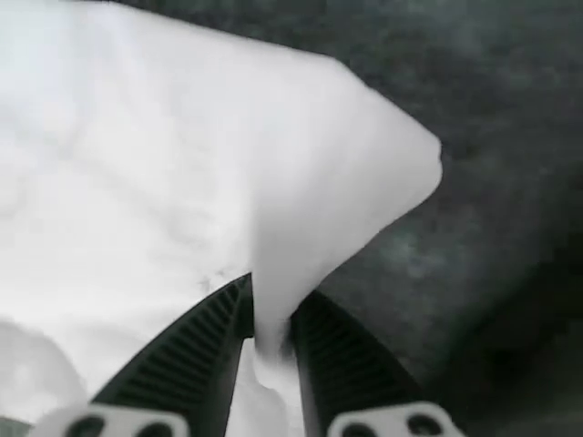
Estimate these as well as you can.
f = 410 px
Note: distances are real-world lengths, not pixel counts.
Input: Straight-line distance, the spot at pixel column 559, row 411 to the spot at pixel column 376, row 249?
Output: about 77 millimeters
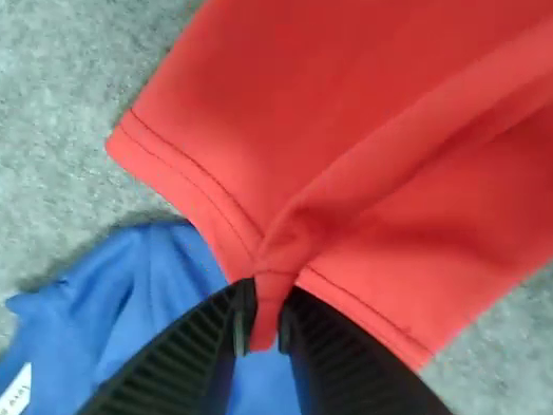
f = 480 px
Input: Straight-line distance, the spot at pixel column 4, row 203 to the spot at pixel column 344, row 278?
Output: about 147 millimeters
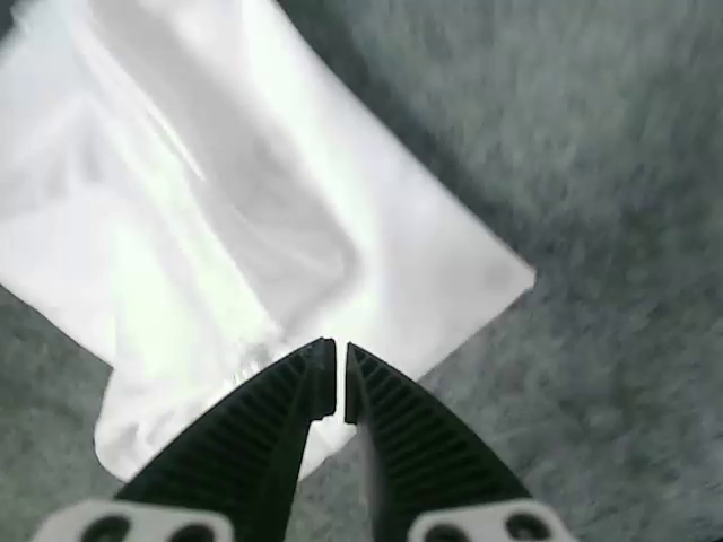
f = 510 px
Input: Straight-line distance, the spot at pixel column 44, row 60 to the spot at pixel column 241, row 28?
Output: about 63 millimeters
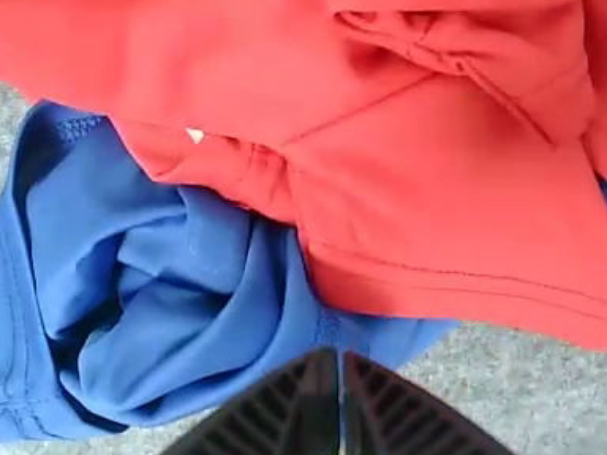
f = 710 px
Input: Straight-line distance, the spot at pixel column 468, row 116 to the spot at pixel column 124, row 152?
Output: about 90 millimeters
